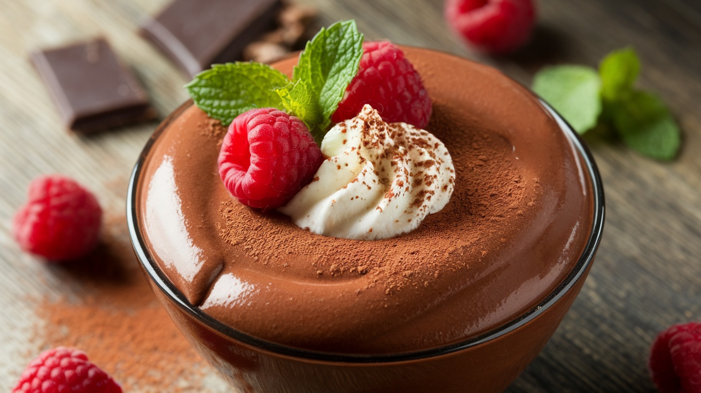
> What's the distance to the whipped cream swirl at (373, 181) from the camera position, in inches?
I'd estimate 9.2 in.
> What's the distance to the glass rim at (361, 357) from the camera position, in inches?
I'd estimate 8.3 in.
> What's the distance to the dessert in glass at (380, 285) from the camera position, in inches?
I'd estimate 8.5 in.
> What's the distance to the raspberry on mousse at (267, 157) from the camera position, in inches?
I'd estimate 8.9 in.
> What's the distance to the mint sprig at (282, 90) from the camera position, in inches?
I'd estimate 9.5 in.
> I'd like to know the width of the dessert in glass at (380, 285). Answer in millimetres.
Approximately 90 mm.
